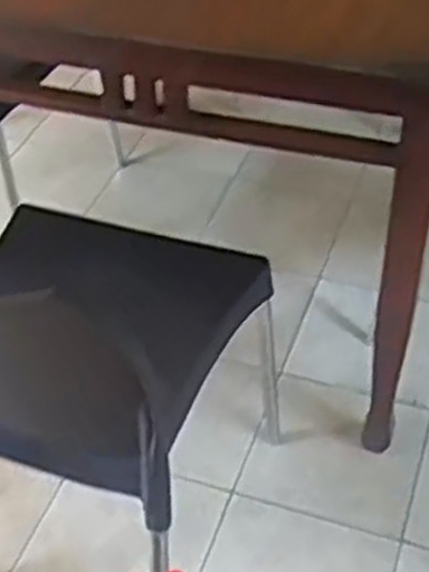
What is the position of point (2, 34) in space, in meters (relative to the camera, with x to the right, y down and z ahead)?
(-0.302, -0.359, 1.285)

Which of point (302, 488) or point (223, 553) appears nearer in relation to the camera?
point (223, 553)

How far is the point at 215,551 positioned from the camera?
56.69 inches

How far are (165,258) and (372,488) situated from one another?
58.6 cm

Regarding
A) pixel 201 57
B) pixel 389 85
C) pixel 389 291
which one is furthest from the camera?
pixel 389 291

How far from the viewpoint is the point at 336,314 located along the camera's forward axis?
1.84 m

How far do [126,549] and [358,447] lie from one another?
472mm

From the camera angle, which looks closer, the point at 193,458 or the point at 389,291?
the point at 389,291

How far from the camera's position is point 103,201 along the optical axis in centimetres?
228.4

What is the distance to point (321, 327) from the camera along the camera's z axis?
1.85 metres

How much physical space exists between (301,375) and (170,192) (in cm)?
63.7

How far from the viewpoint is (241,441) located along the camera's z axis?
5.413 feet

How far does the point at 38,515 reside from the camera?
5.087 ft

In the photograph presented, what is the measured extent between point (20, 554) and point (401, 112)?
3.056ft

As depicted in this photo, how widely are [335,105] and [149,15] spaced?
1.070 feet

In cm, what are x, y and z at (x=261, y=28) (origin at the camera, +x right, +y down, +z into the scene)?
(6.4, -34.8, 123.4)

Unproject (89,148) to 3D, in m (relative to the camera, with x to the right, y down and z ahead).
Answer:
(-0.314, -0.346, 2.262)

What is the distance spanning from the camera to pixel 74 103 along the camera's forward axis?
1.29m

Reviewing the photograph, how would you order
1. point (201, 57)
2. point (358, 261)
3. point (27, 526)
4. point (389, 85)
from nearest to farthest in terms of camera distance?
1. point (389, 85)
2. point (201, 57)
3. point (27, 526)
4. point (358, 261)

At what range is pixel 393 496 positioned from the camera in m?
1.55

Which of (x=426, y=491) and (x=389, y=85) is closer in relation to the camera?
(x=389, y=85)

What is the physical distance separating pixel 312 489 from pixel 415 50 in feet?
2.74

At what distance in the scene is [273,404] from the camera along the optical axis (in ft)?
5.28
